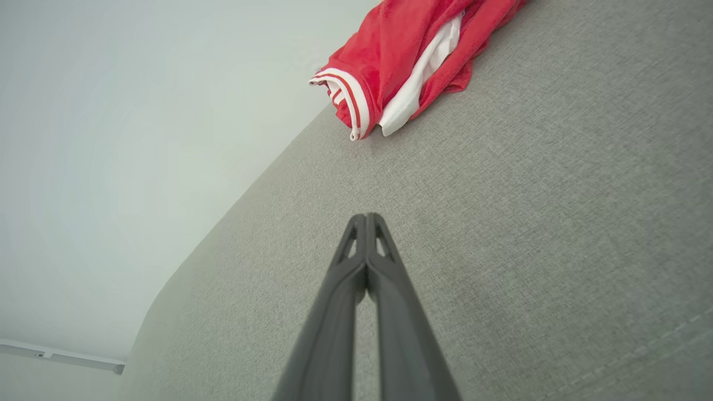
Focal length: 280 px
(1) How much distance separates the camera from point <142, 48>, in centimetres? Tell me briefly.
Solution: Relative to the camera, point <142, 48> sits at a depth of 49.5 cm.
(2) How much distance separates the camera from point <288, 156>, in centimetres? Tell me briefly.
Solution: Relative to the camera, point <288, 156> sits at a depth of 41.4 cm.
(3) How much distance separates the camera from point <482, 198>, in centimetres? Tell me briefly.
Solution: Relative to the camera, point <482, 198> sits at a depth of 17.5 cm.
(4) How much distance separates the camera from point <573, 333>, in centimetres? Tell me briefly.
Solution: Relative to the camera, point <573, 333> sits at a depth of 12.8 cm.
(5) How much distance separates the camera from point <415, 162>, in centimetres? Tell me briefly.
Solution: Relative to the camera, point <415, 162> sits at a depth of 22.2 cm.
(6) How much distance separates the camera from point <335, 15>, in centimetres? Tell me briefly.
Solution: Relative to the camera, point <335, 15> sits at a depth of 51.6 cm.
